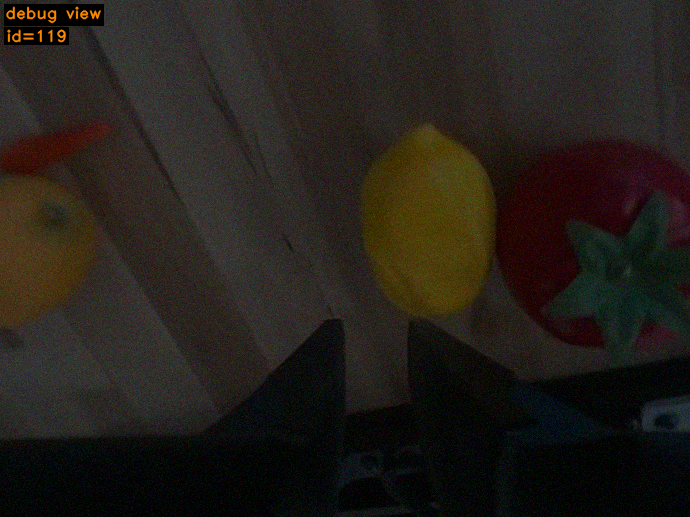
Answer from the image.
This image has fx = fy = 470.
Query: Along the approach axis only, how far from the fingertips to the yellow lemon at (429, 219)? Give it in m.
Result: 0.049 m
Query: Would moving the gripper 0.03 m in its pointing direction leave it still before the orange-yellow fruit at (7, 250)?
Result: Yes
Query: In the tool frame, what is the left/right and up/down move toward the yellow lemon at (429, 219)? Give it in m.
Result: 0.018 m to the right, 0.015 m up
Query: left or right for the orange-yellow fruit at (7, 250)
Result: Left
